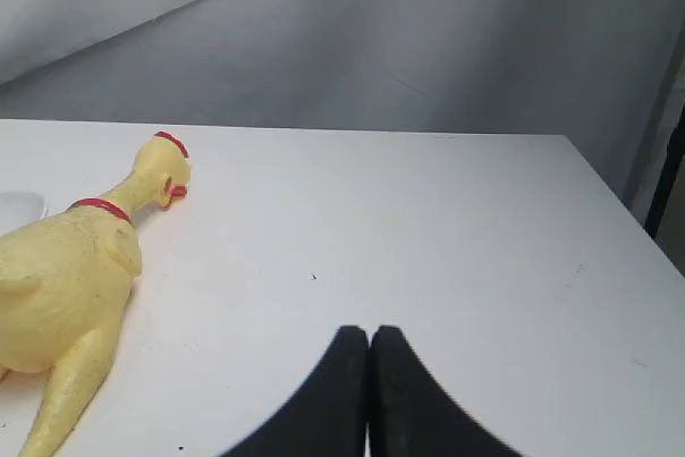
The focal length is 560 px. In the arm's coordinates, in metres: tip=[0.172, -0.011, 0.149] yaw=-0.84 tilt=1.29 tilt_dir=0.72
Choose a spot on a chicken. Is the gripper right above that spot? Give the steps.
Chicken: at (62, 292)
Going straight down, the gripper lands: below the picture
Offset right in the picture: about -0.162 m
Offset up in the picture: about 0.160 m
Picture right, in the arm's axes = (cos(yaw), sin(yaw)) = (cos(-0.84), sin(-0.84)) = (0.667, -0.745)
Picture up, in the arm's axes = (-sin(yaw), cos(yaw)) = (0.745, 0.667)
Move = offset right * picture right + offset up * picture up = -0.162 * (0.667, -0.745) + 0.160 * (0.745, 0.667) = (0.011, 0.227) m
Goal = tip + move = (0.172, -0.011) + (0.011, 0.227) = (0.183, 0.216) m
Length of the move = sqrt(0.011^2 + 0.227^2) = 0.227 m
Lined up (within 0.02 m)? 0.227 >= 0.02, so no
